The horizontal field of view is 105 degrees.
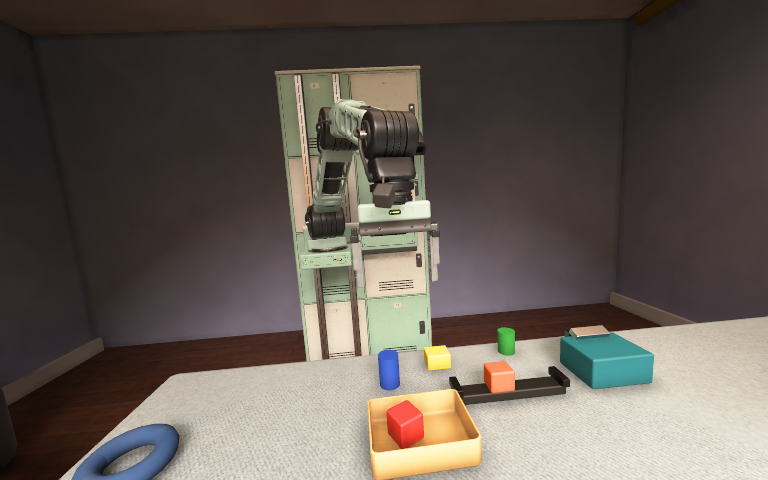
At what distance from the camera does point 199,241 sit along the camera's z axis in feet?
8.874

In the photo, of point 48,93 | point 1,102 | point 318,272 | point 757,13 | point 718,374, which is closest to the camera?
point 718,374

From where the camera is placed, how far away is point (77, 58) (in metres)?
2.438

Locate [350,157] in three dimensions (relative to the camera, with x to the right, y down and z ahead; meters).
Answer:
(-0.090, -0.222, 0.799)

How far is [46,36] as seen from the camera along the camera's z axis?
7.880 feet

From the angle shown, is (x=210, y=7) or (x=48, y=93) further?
(x=48, y=93)

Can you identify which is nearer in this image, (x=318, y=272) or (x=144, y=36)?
(x=318, y=272)

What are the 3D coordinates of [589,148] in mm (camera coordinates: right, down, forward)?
(1972, -878, 2844)

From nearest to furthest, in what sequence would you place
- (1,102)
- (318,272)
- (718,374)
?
(718,374), (318,272), (1,102)

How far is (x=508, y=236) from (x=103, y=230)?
12.217 feet

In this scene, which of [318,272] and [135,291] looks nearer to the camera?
[318,272]

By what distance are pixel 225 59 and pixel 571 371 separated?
10.325ft

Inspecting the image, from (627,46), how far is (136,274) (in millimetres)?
4969

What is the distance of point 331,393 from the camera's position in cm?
68.5

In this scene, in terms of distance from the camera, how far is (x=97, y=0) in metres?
2.055

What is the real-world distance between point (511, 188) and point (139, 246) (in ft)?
11.409

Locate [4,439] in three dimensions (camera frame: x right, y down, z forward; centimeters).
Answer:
(-187.4, 98.5, 146.3)

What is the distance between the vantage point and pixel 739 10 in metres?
1.930

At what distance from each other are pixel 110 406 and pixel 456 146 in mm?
3232

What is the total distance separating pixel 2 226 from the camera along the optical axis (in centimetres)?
211.0

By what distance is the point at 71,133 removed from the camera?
2.510m

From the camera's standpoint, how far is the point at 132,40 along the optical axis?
2.449 m

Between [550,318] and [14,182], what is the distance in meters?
4.504
